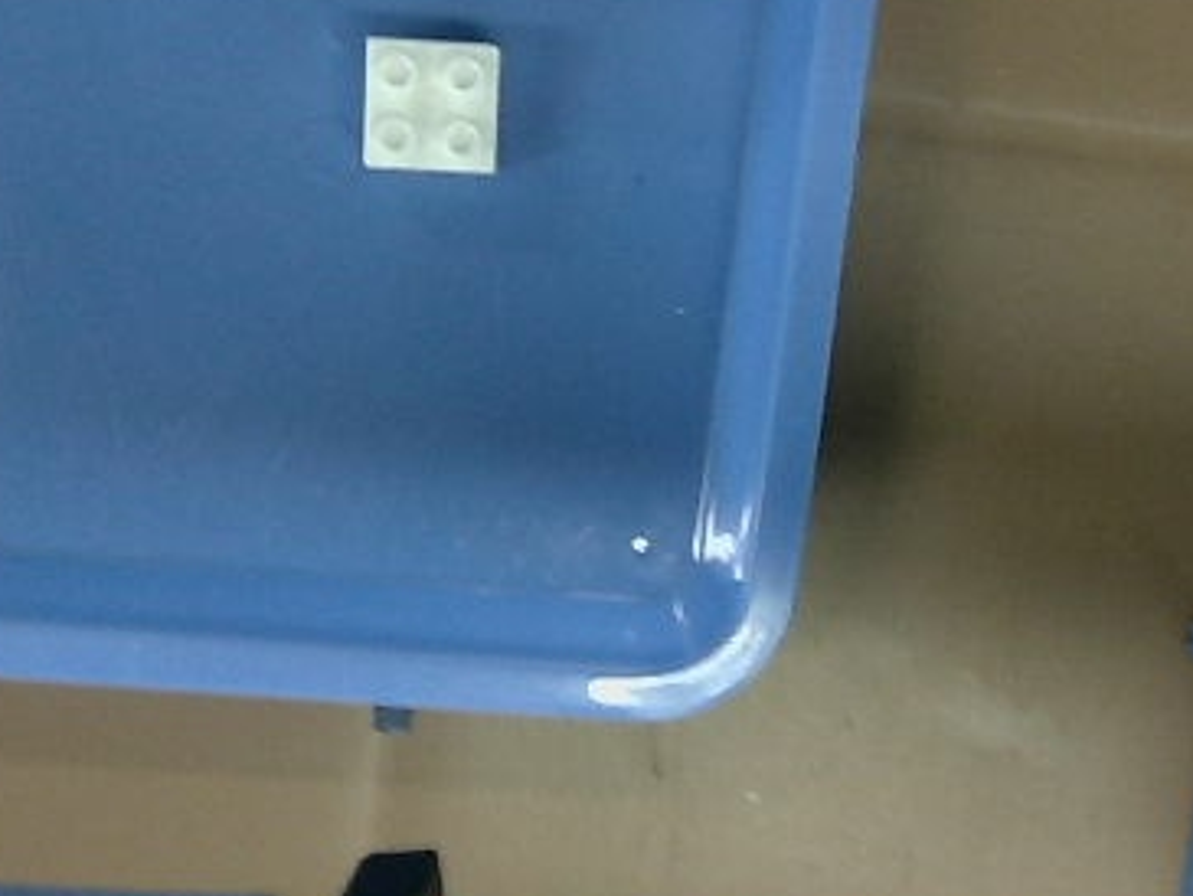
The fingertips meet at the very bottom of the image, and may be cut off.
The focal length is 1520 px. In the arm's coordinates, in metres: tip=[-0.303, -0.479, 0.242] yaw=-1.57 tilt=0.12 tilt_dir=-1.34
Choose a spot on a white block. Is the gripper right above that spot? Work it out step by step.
White block: at (429, 86)
Where the gripper would land: (745, 470)
Gap right in the picture ~ -0.076 m
Gap up in the picture ~ 0.100 m
Picture right, in the arm's axes = (cos(yaw), sin(yaw)) = (cos(-1.57), sin(-1.57)) = (0.001, -1.000)
Picture up, in the arm's axes = (-sin(yaw), cos(yaw)) = (1.000, 0.001)
Move = gap right * picture right + gap up * picture up = -0.076 * (0.001, -1.000) + 0.100 * (1.000, 0.001) = (0.100, 0.076) m
Target = tip + move = (-0.303, -0.479) + (0.100, 0.076) = (-0.203, -0.403) m
Length of the move = sqrt(0.100**2 + 0.076**2) = 0.126 m
Lined up (within 0.02 m)? 0.126 >= 0.02, so no
